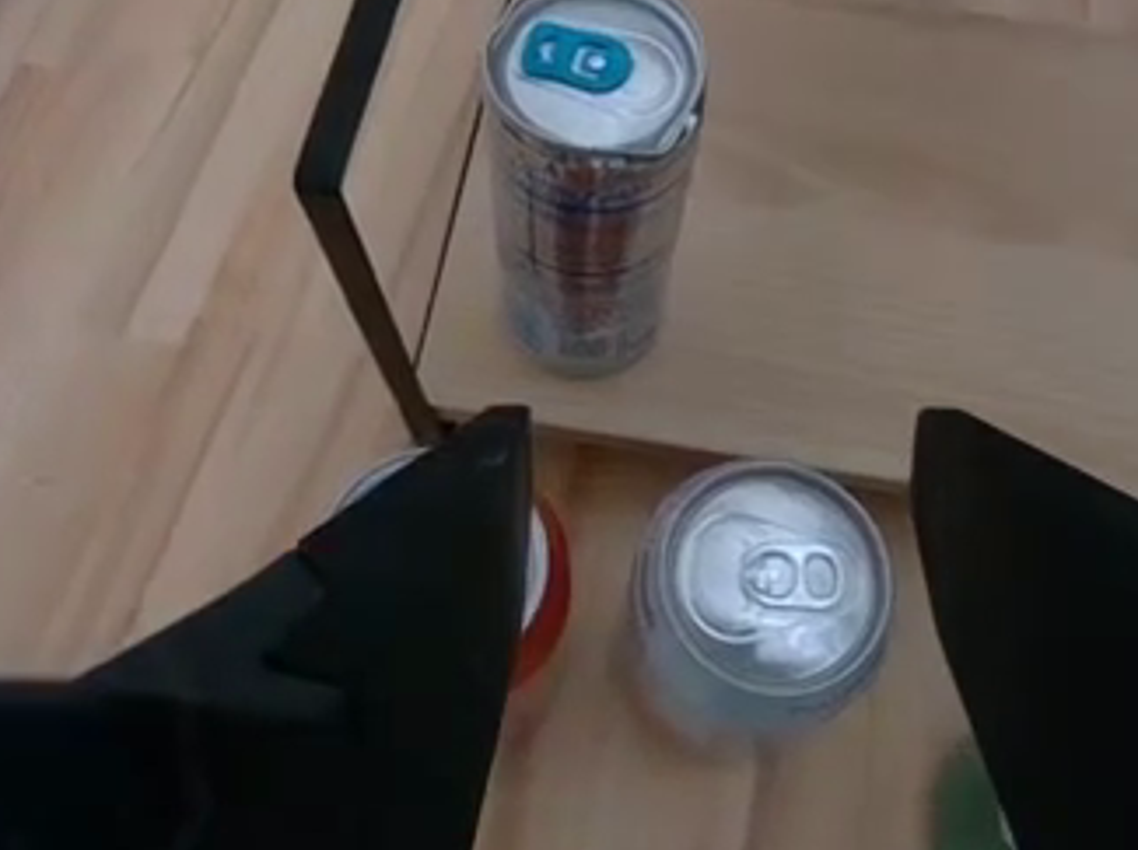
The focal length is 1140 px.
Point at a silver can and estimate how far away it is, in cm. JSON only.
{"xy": [600, 43], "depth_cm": 26.5}
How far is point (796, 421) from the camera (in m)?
0.367
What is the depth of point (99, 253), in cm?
43.2
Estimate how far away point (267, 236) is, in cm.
43.9
